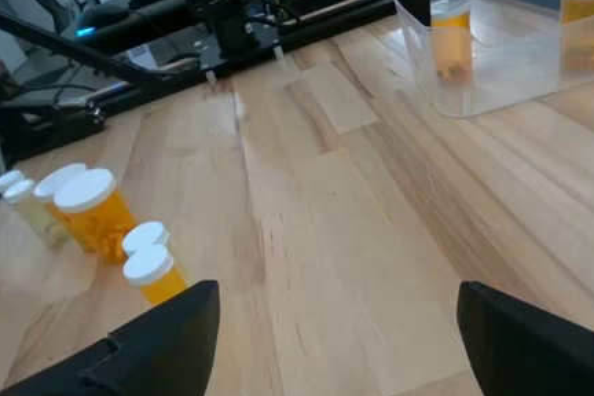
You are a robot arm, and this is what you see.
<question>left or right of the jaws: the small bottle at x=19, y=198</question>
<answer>Left.</answer>
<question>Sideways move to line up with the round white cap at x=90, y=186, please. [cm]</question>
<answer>16.9cm left.</answer>
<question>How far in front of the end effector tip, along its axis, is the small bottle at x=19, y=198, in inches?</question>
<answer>Approx. 10.8in.</answer>
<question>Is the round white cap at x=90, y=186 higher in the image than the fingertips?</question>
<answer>Yes.</answer>
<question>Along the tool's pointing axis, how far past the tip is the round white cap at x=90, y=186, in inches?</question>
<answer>Approx. 8.7in.</answer>
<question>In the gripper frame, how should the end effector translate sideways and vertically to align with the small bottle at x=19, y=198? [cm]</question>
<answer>26.0cm left, 6.3cm down.</answer>
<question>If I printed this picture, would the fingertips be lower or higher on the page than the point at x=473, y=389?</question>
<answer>Higher.</answer>
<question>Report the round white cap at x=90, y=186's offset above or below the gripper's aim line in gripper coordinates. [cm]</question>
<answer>3.6cm down.</answer>
